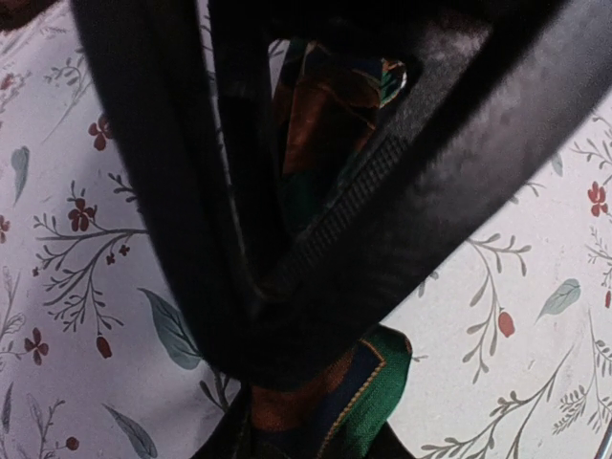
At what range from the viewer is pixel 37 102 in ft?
0.373

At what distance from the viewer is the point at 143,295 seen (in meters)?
0.101

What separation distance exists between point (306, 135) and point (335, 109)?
0.043ft

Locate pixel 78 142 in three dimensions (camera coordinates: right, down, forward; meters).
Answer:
(-0.093, -0.034, 0.110)

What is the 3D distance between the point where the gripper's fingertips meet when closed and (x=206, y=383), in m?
0.033

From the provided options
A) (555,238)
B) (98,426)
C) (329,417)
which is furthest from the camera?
(555,238)

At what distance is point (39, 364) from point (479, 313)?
6.77 inches

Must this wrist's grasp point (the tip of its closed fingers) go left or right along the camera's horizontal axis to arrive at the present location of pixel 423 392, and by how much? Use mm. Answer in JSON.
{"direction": "right", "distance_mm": 41}

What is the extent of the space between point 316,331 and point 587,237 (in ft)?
0.499

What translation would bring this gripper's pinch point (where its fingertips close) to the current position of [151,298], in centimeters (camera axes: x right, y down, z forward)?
(-5.2, -2.7, 0.7)

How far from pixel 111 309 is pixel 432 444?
12.6 cm

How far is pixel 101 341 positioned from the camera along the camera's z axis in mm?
97

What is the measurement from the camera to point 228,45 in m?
0.062

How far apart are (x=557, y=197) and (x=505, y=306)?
2.26 inches

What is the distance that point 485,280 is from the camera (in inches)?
4.19

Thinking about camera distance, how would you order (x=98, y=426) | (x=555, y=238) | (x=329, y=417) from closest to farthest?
(x=329, y=417), (x=98, y=426), (x=555, y=238)

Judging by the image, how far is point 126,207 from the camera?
0.107m

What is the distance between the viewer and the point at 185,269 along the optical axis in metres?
0.031

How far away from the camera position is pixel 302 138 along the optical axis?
101 millimetres

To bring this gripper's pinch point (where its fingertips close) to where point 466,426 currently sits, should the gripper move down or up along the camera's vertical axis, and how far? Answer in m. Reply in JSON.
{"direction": "down", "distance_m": 0.024}

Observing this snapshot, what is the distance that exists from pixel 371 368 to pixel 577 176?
14.0 cm

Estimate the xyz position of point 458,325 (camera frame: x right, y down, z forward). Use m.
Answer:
(0.055, 0.036, 0.103)

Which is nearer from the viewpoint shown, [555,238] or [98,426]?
[98,426]

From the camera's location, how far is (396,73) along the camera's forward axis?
11.2cm

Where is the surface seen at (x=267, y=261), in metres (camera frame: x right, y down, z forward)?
(-0.008, 0.008, 0.073)

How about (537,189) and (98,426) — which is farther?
(537,189)
